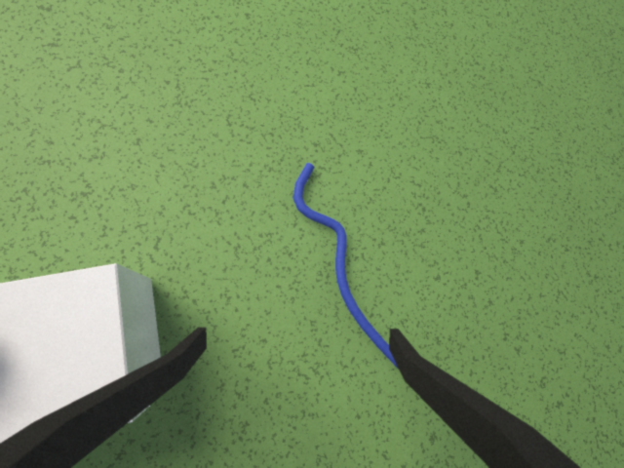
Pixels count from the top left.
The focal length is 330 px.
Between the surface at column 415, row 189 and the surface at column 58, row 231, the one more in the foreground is the surface at column 58, row 231.
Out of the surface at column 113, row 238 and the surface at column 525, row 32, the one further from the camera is the surface at column 525, row 32.
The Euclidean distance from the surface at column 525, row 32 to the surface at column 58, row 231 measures 43.7cm.
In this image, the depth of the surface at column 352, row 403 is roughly 21.1cm.
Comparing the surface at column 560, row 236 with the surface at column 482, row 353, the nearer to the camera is the surface at column 482, row 353.
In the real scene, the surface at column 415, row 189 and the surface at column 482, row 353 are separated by 12.9cm, point to point.
